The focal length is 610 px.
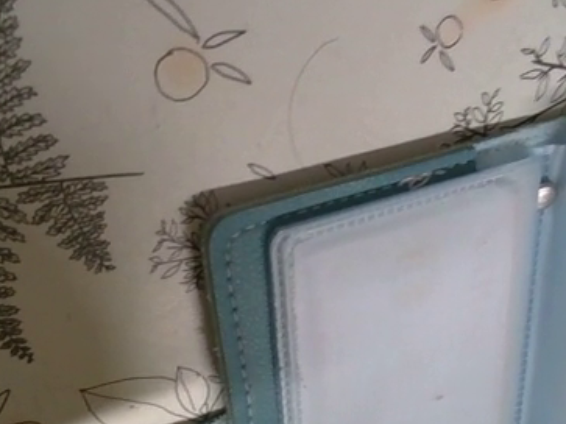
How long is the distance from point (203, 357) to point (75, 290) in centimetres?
2.8

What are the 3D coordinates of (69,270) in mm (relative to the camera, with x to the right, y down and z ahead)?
(-34, 9, 92)

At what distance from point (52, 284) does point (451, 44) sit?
83 millimetres

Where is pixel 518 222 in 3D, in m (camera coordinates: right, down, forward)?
(0.047, 0.002, 0.127)

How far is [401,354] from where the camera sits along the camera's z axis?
0.402 feet

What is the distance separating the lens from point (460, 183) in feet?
0.385

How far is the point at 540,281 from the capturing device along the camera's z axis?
0.138m

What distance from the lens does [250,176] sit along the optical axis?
0.104 meters

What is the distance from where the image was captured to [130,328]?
0.100 metres

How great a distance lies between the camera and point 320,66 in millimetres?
105

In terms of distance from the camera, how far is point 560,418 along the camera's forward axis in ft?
0.492

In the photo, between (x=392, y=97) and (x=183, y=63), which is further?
(x=392, y=97)

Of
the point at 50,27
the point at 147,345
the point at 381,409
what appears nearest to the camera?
the point at 50,27

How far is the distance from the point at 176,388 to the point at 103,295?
0.024 m

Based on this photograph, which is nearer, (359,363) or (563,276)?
(359,363)

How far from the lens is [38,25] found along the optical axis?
82 mm

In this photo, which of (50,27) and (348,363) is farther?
(348,363)

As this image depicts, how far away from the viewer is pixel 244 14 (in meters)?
0.096

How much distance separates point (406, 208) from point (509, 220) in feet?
0.088

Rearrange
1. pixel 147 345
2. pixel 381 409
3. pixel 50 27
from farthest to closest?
pixel 381 409
pixel 147 345
pixel 50 27

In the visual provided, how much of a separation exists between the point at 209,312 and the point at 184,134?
3.2cm

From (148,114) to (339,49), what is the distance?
1.38 inches

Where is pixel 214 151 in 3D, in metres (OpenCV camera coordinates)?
(-0.011, -0.010, 0.100)
